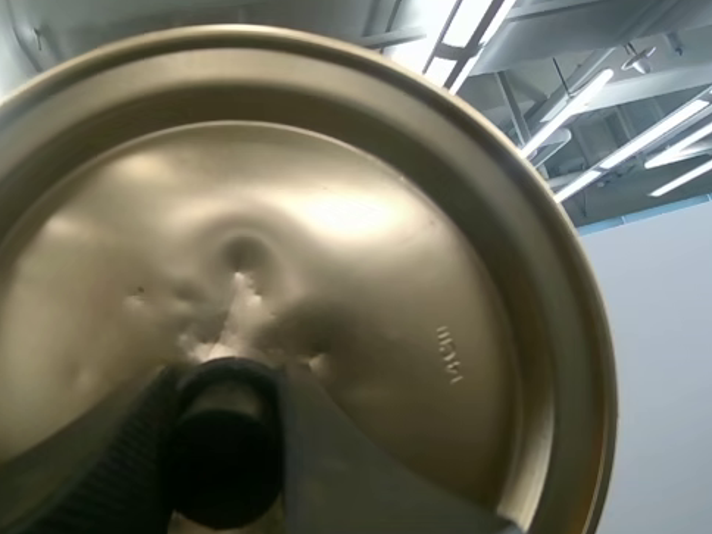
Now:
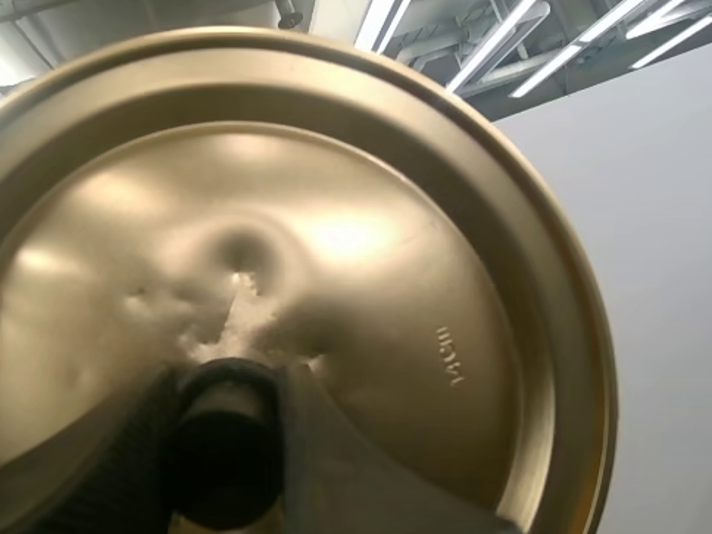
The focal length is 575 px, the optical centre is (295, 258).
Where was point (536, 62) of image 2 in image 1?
[557, 183]
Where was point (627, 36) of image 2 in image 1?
[646, 165]
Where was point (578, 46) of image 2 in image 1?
[599, 171]
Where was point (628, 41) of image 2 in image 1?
[647, 171]
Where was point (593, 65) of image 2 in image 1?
[613, 190]
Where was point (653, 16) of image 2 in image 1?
[672, 150]
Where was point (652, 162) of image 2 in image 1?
[664, 302]
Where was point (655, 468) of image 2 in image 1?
out of view
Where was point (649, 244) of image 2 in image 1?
[661, 382]
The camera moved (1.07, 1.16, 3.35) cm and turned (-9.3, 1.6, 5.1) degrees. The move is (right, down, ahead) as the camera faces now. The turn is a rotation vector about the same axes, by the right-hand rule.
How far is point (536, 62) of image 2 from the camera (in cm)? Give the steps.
Same point in image 1: (557, 183)
Lens distortion: small
With the camera's turn undone = (557, 183) rotated by (9.3, -1.6, -5.1) degrees = (535, 63)
Parallax in x = 535 - 536 = -1 px, too small to triangulate
Estimated depth ≈ 489.8 cm
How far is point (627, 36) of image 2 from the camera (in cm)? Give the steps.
Same point in image 1: (646, 165)
Lens distortion: small
With the camera's turn undone = (646, 165) rotated by (9.3, -1.6, -5.1) degrees = (625, 37)
Parallax in x = 625 - 627 = -2 px, too small to triangulate
Estimated depth ≈ 499.0 cm
